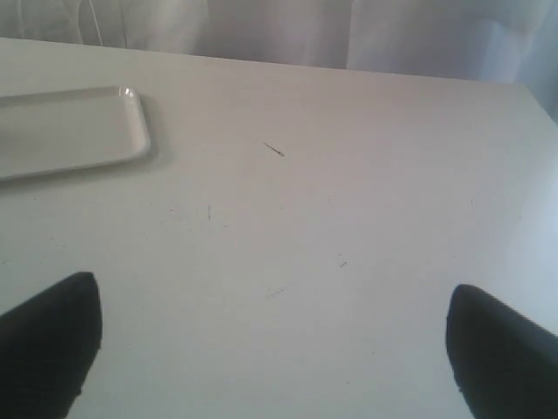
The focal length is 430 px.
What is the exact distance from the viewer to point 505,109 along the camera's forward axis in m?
0.567

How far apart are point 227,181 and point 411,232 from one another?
0.178 m

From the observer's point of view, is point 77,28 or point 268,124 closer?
point 268,124

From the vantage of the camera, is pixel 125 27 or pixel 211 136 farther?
pixel 125 27

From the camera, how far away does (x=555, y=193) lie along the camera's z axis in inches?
16.58

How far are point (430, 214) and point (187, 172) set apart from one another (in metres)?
0.237

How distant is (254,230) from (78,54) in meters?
0.503

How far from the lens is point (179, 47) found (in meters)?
0.739

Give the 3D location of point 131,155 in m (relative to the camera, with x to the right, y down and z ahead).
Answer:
(-0.154, -0.057, 0.452)

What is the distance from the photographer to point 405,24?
653 mm

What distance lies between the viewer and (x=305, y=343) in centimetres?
28.4

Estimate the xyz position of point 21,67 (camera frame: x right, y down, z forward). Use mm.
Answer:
(-375, -206, 624)

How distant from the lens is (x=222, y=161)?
45.0 centimetres

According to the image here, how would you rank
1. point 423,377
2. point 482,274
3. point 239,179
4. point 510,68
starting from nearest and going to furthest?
point 423,377, point 482,274, point 239,179, point 510,68

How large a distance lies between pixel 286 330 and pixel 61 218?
21.9 cm

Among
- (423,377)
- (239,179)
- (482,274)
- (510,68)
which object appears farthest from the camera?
(510,68)

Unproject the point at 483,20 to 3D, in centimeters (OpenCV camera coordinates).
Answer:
(30.2, -28.0, 63.4)

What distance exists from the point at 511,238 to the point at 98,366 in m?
0.328

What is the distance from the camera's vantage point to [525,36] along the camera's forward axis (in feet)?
2.086

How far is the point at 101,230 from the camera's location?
0.362 metres

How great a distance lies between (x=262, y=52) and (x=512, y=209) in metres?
0.478

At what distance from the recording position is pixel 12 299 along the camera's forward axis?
30.5cm

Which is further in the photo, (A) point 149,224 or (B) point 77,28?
(B) point 77,28
